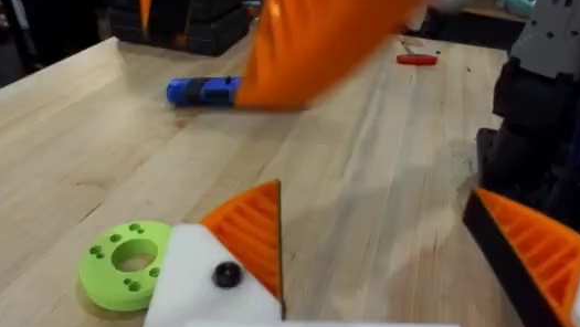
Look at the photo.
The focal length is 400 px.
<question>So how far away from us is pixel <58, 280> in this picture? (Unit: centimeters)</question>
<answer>33.5 cm</answer>
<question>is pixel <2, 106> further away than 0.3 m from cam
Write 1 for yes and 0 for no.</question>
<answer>1</answer>
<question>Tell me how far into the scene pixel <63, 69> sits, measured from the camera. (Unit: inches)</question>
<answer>27.1 in</answer>
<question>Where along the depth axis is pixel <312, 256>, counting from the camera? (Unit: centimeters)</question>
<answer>37.6 cm</answer>
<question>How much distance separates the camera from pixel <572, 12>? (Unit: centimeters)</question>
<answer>34.3 cm</answer>
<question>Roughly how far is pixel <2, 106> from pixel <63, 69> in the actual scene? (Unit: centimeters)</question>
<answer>14.2 cm</answer>
